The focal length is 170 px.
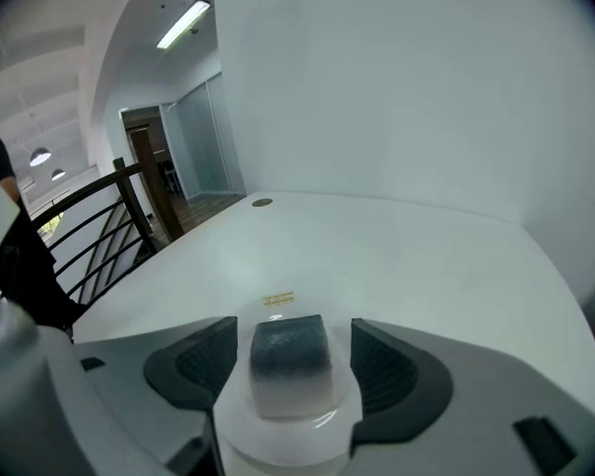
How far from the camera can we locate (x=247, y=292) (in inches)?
8.07

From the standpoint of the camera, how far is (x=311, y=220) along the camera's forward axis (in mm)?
352

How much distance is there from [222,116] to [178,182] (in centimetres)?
219.3

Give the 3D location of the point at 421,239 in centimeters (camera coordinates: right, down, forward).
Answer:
(22.1, 0.2, 25.8)

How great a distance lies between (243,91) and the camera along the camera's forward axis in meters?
0.386

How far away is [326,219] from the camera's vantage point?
35.0 cm

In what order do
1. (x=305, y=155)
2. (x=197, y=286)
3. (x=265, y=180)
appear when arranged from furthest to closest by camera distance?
(x=265, y=180) > (x=305, y=155) > (x=197, y=286)

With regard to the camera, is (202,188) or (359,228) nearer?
(359,228)

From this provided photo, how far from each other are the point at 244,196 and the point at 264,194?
3.126 meters

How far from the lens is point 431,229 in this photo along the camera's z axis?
0.278m

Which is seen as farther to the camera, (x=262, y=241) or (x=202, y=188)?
(x=202, y=188)

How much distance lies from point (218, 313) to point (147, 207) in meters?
4.149

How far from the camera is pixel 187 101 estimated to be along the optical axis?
8.392 ft

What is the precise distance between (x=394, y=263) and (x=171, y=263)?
382mm

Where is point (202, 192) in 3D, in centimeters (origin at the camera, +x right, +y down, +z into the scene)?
(-250.5, -121.0, 398.5)

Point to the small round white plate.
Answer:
(279, 439)

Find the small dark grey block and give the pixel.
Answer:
[290, 356]

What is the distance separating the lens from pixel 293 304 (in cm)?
18.1

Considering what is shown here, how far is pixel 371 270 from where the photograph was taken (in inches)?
8.53
